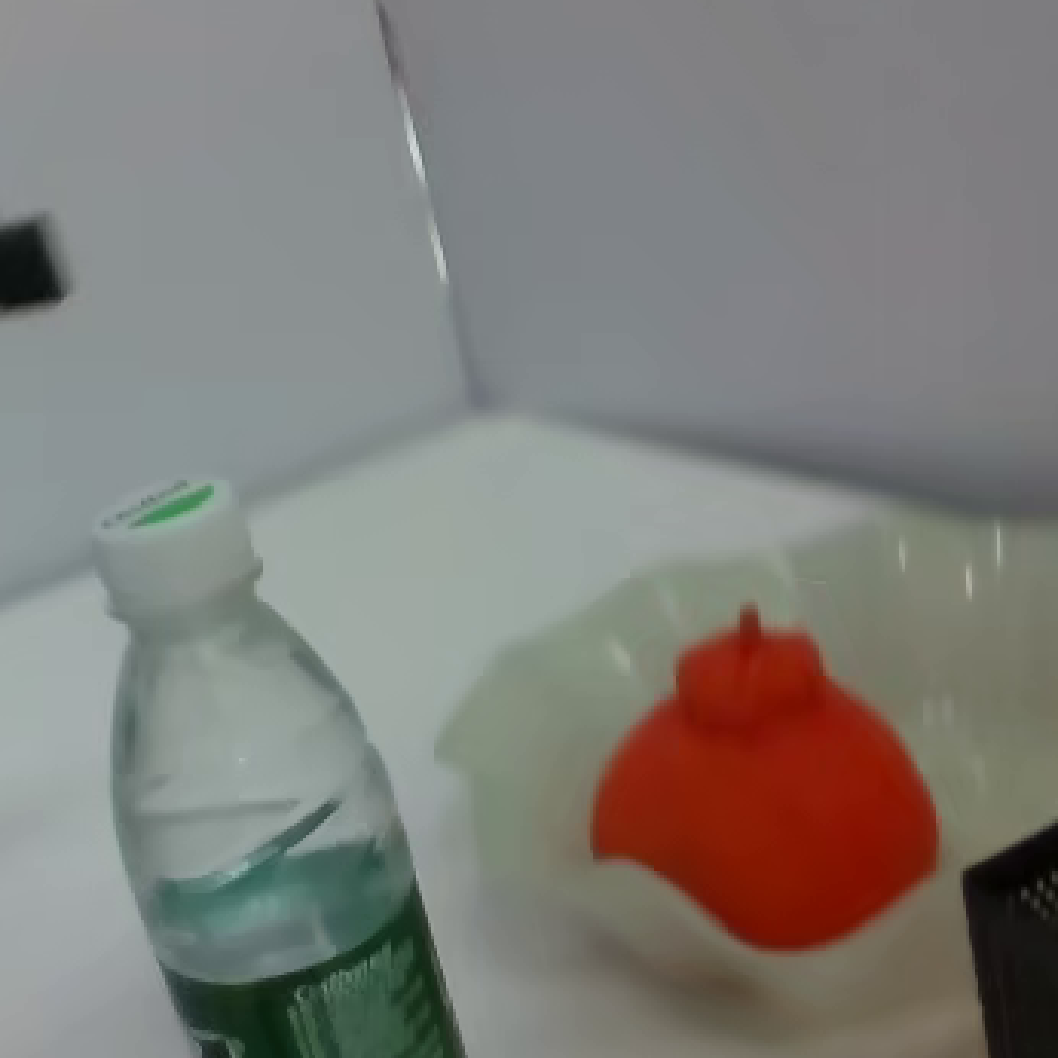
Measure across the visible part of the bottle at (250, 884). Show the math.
Physical span ~ 5.8 cm
Opposite edges: (142, 917), (406, 837)
Span in pixels = sqrt((406 - 142)**2 + (917 - 837)**2) = 276 px
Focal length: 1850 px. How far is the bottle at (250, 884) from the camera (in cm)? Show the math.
Depth = focal length * physical span / span in pixels = 1850 * 5.8 / 276 = 38.9 cm
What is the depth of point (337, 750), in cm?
38.4
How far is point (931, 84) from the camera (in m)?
0.65
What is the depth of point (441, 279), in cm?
96.0
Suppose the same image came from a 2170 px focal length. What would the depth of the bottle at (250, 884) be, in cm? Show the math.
Depth = focal length * physical span / span in pixels = 2170 * 5.8 / 276 = 45.6 cm
